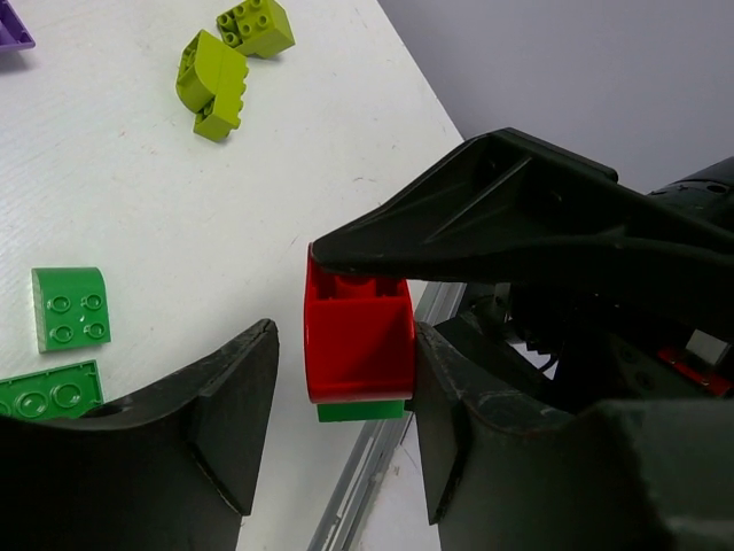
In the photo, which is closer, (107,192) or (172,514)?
(172,514)

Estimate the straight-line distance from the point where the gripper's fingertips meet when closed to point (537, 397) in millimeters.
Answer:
87

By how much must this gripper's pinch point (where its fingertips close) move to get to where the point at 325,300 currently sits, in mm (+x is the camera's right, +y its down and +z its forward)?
(-6, -10, -1)

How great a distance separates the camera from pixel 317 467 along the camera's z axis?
14.19 inches

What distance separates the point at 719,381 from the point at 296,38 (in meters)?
0.44

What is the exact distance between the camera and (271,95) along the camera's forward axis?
1.320 feet

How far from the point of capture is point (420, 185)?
15.9 cm

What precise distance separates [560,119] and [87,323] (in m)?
0.63

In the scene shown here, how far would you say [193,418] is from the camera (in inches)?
2.97

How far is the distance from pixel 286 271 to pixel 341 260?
0.792 ft

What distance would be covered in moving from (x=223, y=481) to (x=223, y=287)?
255mm

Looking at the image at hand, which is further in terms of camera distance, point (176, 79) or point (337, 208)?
point (337, 208)

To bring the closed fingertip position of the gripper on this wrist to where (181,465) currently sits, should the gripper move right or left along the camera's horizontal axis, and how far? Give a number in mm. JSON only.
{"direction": "left", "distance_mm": 23}

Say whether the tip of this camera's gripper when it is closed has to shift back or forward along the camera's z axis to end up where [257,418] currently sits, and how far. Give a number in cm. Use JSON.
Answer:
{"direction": "back", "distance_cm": 2.9}

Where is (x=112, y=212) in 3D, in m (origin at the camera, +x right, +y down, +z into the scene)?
(-0.158, -0.043, 0.288)

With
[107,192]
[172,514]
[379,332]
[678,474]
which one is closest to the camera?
[678,474]

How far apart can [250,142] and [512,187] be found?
11.00 inches

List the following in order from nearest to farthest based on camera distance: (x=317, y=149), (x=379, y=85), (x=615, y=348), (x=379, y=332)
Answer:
1. (x=379, y=332)
2. (x=615, y=348)
3. (x=317, y=149)
4. (x=379, y=85)

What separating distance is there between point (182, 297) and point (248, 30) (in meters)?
0.23

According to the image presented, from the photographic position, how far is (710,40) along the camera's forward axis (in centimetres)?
50.7

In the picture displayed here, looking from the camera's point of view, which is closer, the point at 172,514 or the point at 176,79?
the point at 172,514

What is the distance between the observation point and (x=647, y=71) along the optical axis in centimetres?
54.9

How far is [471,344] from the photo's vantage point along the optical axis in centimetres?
20.2

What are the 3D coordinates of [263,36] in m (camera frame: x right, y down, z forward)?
(-0.078, -0.199, 0.366)

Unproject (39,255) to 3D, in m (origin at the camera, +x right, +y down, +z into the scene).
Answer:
(-0.183, -0.014, 0.255)

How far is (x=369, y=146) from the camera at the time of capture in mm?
488

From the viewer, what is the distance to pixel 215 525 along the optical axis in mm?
87
